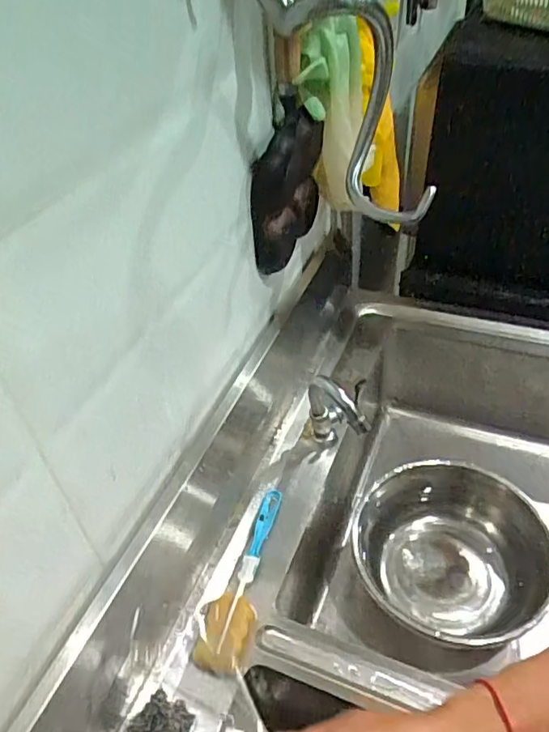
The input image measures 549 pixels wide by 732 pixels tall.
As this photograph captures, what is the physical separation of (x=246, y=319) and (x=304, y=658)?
38.1 cm

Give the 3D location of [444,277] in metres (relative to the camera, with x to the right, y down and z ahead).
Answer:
(0.309, -0.161, 1.024)

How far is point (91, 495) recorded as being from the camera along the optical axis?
479 millimetres

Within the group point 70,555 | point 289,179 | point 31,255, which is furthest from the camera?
point 289,179

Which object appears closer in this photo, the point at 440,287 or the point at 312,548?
the point at 312,548

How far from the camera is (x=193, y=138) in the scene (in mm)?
532

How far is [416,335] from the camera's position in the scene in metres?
0.944

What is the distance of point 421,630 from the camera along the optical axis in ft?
2.295

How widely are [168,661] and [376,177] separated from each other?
0.690 meters

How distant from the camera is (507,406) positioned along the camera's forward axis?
38.89 inches

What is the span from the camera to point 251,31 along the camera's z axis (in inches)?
21.72

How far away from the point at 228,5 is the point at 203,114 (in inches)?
3.55

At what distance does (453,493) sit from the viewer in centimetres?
85.8

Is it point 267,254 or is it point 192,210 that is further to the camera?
point 267,254

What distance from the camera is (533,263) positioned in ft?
3.344

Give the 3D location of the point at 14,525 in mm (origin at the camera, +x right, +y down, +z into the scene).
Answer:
(-186, 115, 404)

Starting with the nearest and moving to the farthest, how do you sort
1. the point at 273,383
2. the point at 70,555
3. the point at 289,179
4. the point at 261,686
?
the point at 70,555
the point at 261,686
the point at 289,179
the point at 273,383

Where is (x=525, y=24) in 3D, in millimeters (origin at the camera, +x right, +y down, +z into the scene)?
(343, -467, 772)

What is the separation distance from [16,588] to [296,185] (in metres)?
0.553

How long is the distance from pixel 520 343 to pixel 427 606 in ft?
1.360

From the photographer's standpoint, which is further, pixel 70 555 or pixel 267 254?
pixel 267 254

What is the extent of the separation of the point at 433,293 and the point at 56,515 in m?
0.804

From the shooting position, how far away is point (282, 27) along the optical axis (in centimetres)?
53.1
